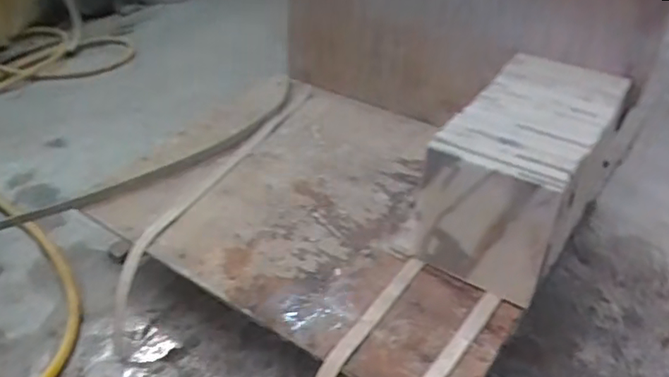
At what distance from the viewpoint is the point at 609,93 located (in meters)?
1.481

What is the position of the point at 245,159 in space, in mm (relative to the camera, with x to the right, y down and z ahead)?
(-281, -92, 1774)

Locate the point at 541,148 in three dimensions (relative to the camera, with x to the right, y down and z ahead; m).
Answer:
(0.471, -0.091, 1.282)

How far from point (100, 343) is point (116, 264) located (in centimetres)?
24.8

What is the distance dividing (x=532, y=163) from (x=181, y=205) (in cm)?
94.3

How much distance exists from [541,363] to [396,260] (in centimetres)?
45.2

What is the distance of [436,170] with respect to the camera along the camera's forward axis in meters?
1.306

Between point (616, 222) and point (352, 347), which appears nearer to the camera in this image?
point (352, 347)

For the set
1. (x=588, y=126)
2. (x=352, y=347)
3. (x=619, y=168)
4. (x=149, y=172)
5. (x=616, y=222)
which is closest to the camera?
(x=352, y=347)

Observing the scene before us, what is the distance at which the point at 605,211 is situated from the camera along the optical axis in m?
1.850

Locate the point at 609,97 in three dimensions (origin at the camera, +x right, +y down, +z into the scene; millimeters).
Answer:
(718, -237, 1474)

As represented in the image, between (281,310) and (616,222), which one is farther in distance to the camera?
(616,222)

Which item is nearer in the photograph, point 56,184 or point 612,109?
point 612,109

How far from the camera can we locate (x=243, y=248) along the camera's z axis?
57.11 inches

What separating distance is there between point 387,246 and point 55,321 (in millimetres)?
924

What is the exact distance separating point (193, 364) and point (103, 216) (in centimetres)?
46.3

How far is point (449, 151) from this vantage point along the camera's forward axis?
126.0 centimetres

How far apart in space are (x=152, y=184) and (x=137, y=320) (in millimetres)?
378

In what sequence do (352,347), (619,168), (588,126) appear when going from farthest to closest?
(619,168) > (588,126) > (352,347)

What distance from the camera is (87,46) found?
247.0cm

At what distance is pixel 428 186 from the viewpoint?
134.7 centimetres

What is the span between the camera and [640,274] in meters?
1.677

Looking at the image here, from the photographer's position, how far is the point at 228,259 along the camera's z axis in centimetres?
142.3
